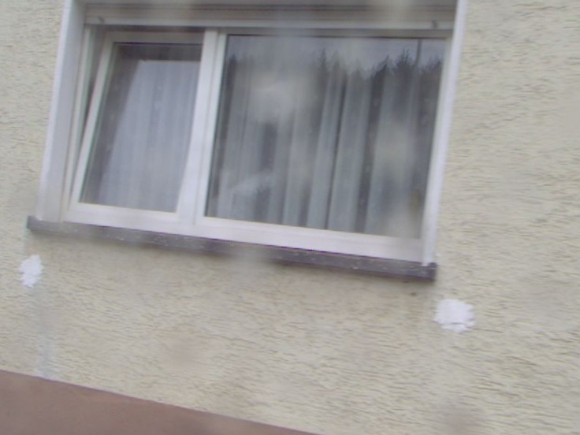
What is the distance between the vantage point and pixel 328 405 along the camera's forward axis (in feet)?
13.2

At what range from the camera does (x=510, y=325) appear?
3751mm

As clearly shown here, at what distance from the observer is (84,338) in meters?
4.64

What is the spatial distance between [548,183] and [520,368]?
88 centimetres

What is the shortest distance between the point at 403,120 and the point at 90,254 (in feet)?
6.63

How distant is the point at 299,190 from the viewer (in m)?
4.81

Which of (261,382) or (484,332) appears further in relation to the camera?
(261,382)

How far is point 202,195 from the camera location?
474 centimetres

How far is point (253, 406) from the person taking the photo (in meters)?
4.19

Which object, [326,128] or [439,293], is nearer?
[439,293]

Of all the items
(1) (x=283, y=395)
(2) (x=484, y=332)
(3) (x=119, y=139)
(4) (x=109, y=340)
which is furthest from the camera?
(3) (x=119, y=139)

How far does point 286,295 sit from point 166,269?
762 mm

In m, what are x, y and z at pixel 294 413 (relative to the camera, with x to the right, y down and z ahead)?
(0.03, 1.01, 4.07)

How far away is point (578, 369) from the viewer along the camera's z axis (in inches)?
142

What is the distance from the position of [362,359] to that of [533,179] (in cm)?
122

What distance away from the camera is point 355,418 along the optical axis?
3.94m

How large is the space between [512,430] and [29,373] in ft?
9.47

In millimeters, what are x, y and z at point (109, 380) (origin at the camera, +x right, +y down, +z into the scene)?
(-1059, 923, 4539)

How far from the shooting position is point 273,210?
4840 millimetres

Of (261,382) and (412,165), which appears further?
(412,165)

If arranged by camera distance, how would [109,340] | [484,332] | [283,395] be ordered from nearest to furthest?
[484,332] < [283,395] < [109,340]

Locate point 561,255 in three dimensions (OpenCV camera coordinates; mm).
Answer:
(1318, 176, 3734)

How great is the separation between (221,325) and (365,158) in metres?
1.30
